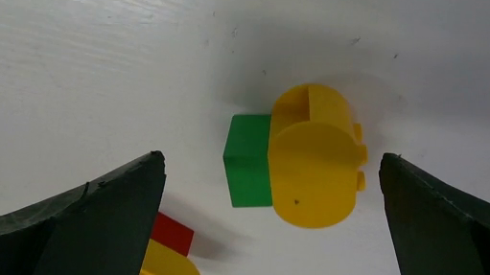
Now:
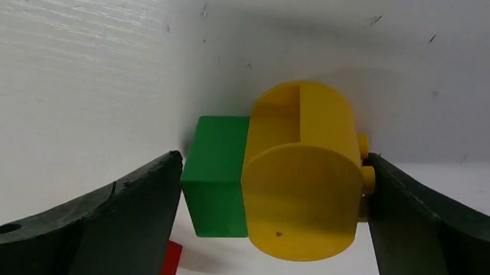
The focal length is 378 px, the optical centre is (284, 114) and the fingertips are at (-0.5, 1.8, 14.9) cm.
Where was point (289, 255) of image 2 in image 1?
[303, 222]
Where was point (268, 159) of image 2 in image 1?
[289, 134]
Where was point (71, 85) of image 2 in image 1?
[127, 82]
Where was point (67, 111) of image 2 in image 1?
[121, 104]
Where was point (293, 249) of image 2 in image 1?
[307, 216]
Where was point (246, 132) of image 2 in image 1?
[269, 125]
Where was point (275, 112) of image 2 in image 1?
[290, 110]
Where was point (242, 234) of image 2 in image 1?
[267, 203]
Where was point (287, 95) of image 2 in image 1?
[299, 96]
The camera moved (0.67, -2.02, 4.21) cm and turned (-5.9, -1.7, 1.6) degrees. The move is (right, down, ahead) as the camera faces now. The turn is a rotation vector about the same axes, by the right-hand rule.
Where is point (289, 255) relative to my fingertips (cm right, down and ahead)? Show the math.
Same point in image 1: (303, 222)
Lens distortion: small
Without the rotation = (303, 222) rotated by (5.9, 1.7, -1.6) degrees = (316, 180)
Shift in y = 180 - 255 = -75 px
Pixels from centre = 180 - 114 = 66 px
Depth = (focal length * move down - pixels from centre * move ahead) / shift = (378 * (-2.02) - 66 * 4.21) / (-75) = (-763.56 - 277.86) / (-75) = -1041.42 / (-75) = 13.9 cm
Right of the camera = (x - centre x) * depth / focal length = (289 - 284) * 13.9 / 378 = 0.2 cm
Down from the camera = (y - centre y) * depth / focal length = (255 - 114) * 13.9 / 378 = 5.2 cm
From the fingertips = (right, down, depth) - fingertips = (0.2, 5.2, 13.9) - (-0.5, 1.8, 14.9) = (0.7, 3.4, -1.0) cm
Between the fingers? maybe
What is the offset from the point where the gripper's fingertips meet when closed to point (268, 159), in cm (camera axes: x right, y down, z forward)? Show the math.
Same point in image 1: (289, 134)
Lens distortion: small
Without the rotation = (289, 134) rotated by (5.9, 1.7, -1.6) degrees = (300, 95)
Shift in y = 95 - 159 = -64 px
Pixels from centre = 95 - 114 = -19 px
Depth = (focal length * move down - pixels from centre * move ahead) / shift = (378 * (-2.02) - (-19) * 4.21) / (-64) = (-763.56 - (-79.99)) / (-64) = -683.57 / (-64) = 10.7 cm
Right of the camera = (x - centre x) * depth / focal length = (268 - 284) * 10.7 / 378 = -0.5 cm
Down from the camera = (y - centre y) * depth / focal length = (159 - 114) * 10.7 / 378 = 1.3 cm
From the fingertips = (right, down, depth) - fingertips = (-0.5, 1.3, 10.7) - (-0.5, 1.8, 14.9) = (0.0, -0.5, -4.2) cm
Between the fingers? no
